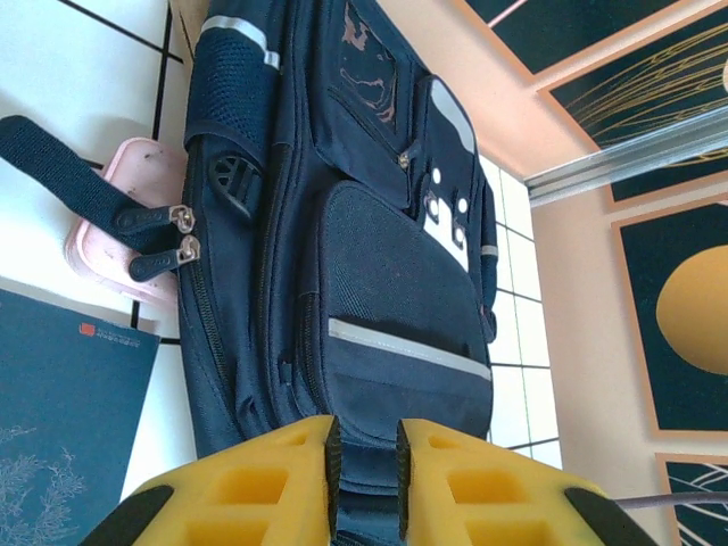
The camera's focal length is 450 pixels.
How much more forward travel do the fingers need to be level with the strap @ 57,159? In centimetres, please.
Approx. 15.0 cm
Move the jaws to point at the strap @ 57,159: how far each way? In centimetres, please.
Left 15.1 cm and up 2.6 cm
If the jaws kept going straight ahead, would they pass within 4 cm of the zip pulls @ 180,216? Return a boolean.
False
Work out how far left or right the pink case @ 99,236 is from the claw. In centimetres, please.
Left 13.9 cm
